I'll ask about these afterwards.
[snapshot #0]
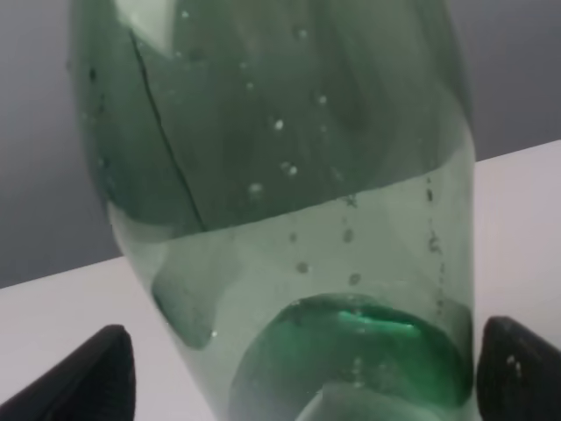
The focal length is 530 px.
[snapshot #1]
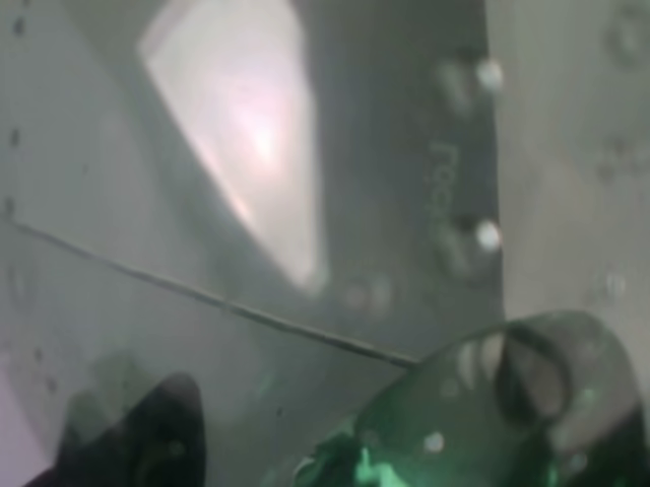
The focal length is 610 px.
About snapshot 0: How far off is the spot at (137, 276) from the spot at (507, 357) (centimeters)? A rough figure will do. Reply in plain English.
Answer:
The real-world distance between the spot at (507, 357) and the spot at (137, 276) is approximately 23 cm.
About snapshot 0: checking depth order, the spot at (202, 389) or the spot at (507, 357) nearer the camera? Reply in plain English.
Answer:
Looking at the spot at (202, 389) and the spot at (507, 357), the camera sits closer to the spot at (507, 357).
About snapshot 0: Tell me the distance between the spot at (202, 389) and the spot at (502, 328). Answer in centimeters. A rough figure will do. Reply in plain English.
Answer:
Between the spot at (202, 389) and the spot at (502, 328), the distance is 16 cm.
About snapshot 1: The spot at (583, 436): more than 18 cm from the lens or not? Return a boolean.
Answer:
false
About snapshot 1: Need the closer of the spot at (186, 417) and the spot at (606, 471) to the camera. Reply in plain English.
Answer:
Comparing the spot at (186, 417) with the spot at (606, 471), the nearer to the camera is the spot at (606, 471).
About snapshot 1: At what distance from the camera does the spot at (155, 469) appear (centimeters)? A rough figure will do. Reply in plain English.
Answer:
The z-distance from the camera to the spot at (155, 469) is 9 cm.
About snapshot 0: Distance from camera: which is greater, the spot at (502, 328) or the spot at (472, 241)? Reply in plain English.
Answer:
Of the spot at (502, 328) and the spot at (472, 241), the one farther from the camera is the spot at (472, 241).
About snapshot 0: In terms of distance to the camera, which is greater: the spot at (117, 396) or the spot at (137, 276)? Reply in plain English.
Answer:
Between the spot at (117, 396) and the spot at (137, 276), the more distant from the lens is the spot at (137, 276).
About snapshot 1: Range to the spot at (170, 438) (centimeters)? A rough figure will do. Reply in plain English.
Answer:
The spot at (170, 438) has a depth from the camera of 10 cm.
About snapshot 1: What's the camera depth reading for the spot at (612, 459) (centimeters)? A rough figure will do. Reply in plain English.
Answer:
The estimated depth of the spot at (612, 459) from the camera is 9 cm.
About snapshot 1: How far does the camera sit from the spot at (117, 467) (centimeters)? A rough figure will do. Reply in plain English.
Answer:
The spot at (117, 467) is at a depth of 9 cm.
